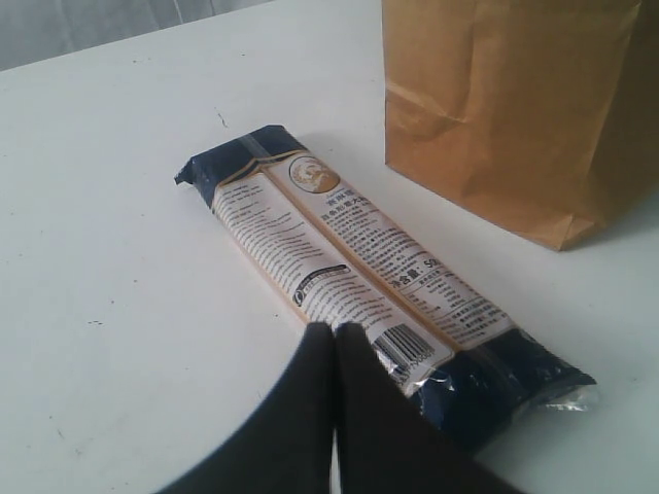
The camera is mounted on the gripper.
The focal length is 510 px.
What is the distance between the camera and the surface at (273, 141)? (Unit: centimeters) Reply in plain English.
Close to 37.1 cm.

What's the camera's distance to the surface at (524, 419)? (Unit: centimeters) Reply in plain English.
Looks like 22.6 cm.

Say whether the surface at (140, 429) is located less than 40 cm from the camera that shot this. Return a boolean.
true

